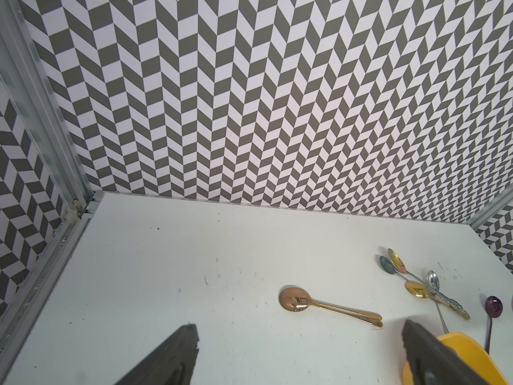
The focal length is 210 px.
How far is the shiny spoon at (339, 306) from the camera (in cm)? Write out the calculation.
Real span ≈ 20.6 cm
Edges: (279, 296), (379, 314)
Apparent span = √((379 − 279)² + (314 − 296)²) = 102 px
Depth = focal length × real span ÷ apparent span = 210 × 20.6 ÷ 102 = 42.4 cm
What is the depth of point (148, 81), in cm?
33.3
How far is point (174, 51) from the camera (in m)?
0.313
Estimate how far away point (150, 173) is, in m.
0.437
